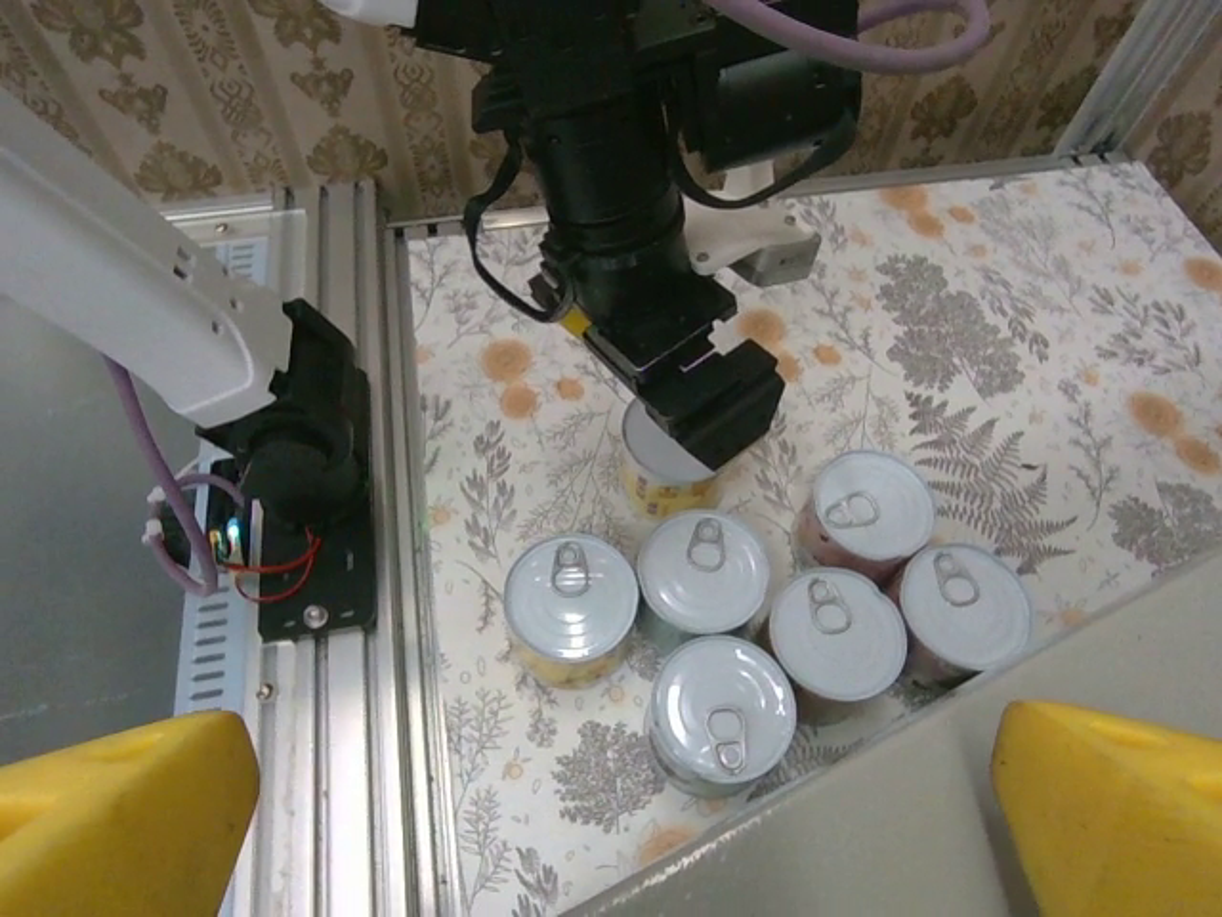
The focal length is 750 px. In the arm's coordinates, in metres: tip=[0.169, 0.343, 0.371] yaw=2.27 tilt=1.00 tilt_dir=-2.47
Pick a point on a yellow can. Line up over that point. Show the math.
Yellow can: pixel (669, 482)
Going straight down, the gripper lands at: (590, 883)
Offset right in the image ≈ 0.046 m
Offset up in the image ≈ 0.211 m
Image right, in the arm's axes = (cos(yaw), sin(yaw)) = (cos(2.27), sin(2.27)) = (-0.644, 0.765)
Image up, in the arm's axes = (-sin(yaw), cos(yaw)) = (-0.765, -0.644)
Move = offset right × image right + offset up × image up = 0.046 × (-0.644, 0.765) + 0.211 × (-0.765, -0.644) = (-0.191, -0.101) m
Target = tip + move = (0.169, 0.343) + (-0.191, -0.101) = (-0.022, 0.242) m
Length of the move = √((-0.191)² + (-0.101)²) = 0.216 m
Lined up to begin with (within 0.02 m)? 0.216 ≥ 0.02, so no
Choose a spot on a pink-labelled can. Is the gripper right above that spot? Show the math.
Pink-labelled can: pixel (867, 516)
Going straight down, the gripper lands at: (590, 883)
Offset right in the image ≈ 0.163 m
Offset up in the image ≈ 0.187 m
Image right, in the arm's axes = (cos(yaw), sin(yaw)) = (cos(2.27), sin(2.27)) = (-0.644, 0.765)
Image up, in the arm's axes = (-sin(yaw), cos(yaw)) = (-0.765, -0.644)
Move = offset right × image right + offset up × image up = 0.163 × (-0.644, 0.765) + 0.187 × (-0.765, -0.644) = (-0.248, 0.004) m
Target = tip + move = (0.169, 0.343) + (-0.248, 0.004) = (-0.079, 0.347) m
Length of the move = √((-0.248)² + 0.004²) = 0.248 m
Lined up (within 0.02 m)? 0.248 ≥ 0.02, so no
